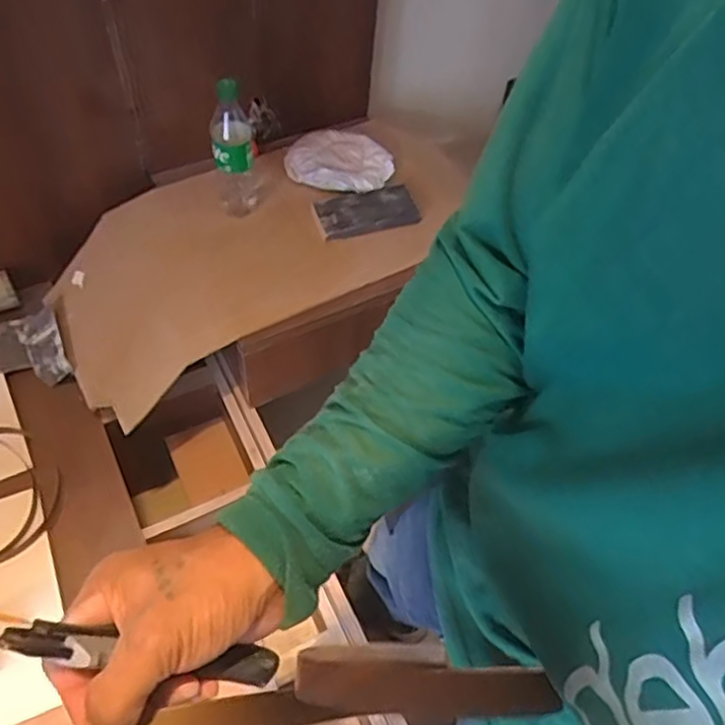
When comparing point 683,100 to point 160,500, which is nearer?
point 683,100

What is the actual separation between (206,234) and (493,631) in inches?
33.16

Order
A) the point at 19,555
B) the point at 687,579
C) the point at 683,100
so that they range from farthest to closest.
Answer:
1. the point at 19,555
2. the point at 687,579
3. the point at 683,100

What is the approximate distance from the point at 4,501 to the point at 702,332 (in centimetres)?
106.6

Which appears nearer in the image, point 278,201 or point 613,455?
point 613,455

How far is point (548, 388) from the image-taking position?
377 millimetres

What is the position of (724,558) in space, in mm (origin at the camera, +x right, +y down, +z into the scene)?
(129, 70, 241)

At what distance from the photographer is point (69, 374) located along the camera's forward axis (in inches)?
45.36

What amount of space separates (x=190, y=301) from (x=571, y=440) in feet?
2.763

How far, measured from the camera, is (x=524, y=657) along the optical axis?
0.437m

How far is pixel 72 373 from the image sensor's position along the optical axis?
3.784ft

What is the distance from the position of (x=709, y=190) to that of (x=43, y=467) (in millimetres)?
1098

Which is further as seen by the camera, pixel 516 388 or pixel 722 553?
pixel 516 388

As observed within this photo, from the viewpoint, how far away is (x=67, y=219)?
1256mm

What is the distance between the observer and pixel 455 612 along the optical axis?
1.660 feet

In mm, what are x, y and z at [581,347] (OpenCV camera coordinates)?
(104, -7, 320)

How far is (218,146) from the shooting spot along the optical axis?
1011mm

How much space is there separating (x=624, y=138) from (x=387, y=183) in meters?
0.946

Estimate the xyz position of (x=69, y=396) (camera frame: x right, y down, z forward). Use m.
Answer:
(-0.508, 0.059, 1.168)

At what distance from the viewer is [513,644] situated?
1.449ft

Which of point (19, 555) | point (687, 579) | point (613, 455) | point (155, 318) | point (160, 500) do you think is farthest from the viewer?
point (160, 500)

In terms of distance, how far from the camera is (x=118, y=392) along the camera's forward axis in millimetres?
1106

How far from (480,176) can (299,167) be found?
857 millimetres
